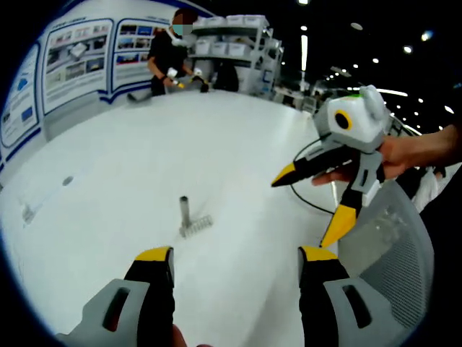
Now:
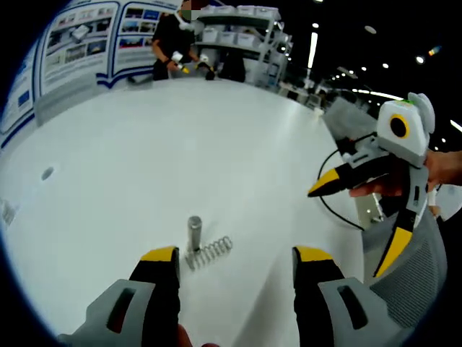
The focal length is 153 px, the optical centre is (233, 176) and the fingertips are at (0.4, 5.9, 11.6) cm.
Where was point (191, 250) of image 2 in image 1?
[184, 225]
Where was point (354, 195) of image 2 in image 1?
[316, 184]
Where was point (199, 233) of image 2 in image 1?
[188, 207]
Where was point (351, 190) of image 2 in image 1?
[312, 180]
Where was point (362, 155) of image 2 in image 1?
[317, 148]
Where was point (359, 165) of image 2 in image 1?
[314, 157]
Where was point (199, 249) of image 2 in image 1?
[190, 223]
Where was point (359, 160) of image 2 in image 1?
[315, 153]
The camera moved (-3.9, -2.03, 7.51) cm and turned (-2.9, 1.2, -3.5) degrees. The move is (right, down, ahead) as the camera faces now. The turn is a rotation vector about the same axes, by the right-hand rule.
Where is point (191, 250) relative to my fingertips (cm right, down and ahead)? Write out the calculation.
Match in image 1: (184, 225)
Lens distortion: too large to triangulate
Depth ≈ 14.3 cm
Right of the camera ≈ -4.4 cm
Down from the camera ≈ 7.7 cm
From the fingertips = (right, down, depth) - fingertips = (-4.4, 7.7, 14.3) - (0.4, 5.9, 11.6) = (-4.8, 1.8, 2.7) cm
Between the fingers? no
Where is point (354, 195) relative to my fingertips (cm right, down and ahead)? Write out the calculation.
Match in image 1: (316, 184)
Lens distortion: too large to triangulate
Depth ≈ 16.7 cm
Right of the camera ≈ 17.3 cm
Down from the camera ≈ 2.7 cm
From the fingertips = (right, down, depth) - fingertips = (17.3, 2.7, 16.7) - (0.4, 5.9, 11.6) = (16.9, -3.2, 5.1) cm
Between the fingers? no
